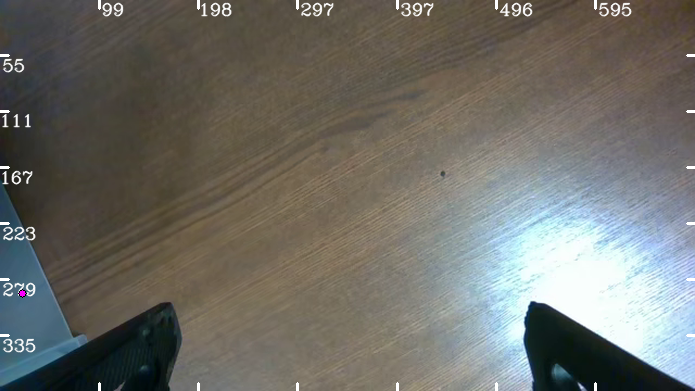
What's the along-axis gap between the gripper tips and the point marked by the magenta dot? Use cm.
17.5
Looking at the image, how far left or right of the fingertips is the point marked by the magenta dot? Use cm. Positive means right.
-29.2
